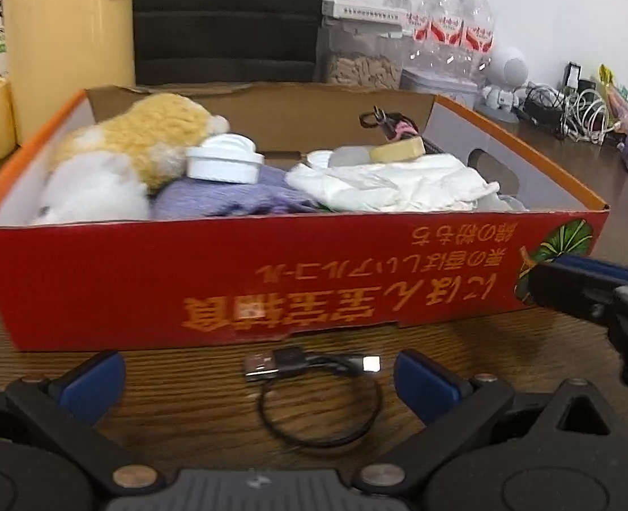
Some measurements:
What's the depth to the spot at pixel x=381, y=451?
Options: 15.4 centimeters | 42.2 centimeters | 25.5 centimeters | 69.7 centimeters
15.4 centimeters
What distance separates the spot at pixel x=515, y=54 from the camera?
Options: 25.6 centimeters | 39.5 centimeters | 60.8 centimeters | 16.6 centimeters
60.8 centimeters
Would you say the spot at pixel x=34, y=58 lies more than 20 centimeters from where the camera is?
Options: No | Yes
Yes
